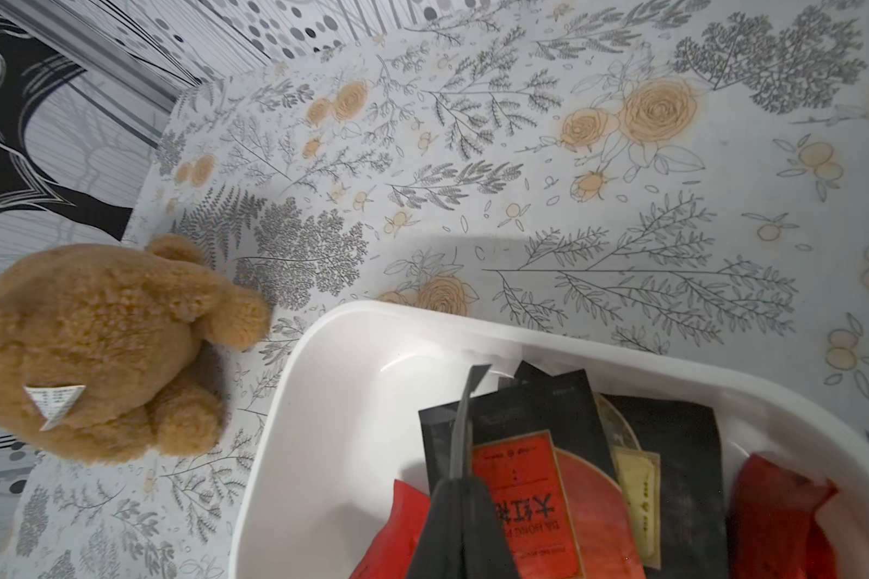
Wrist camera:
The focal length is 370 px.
The separation between the fingertips and the brown plush toy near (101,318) measures 248 millimetres.
Only counting the approach direction, the white rounded plastic tub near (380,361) is forward of the fingertip plane by 127 millimetres.
To grasp the white rounded plastic tub, the jaws have to slide left.
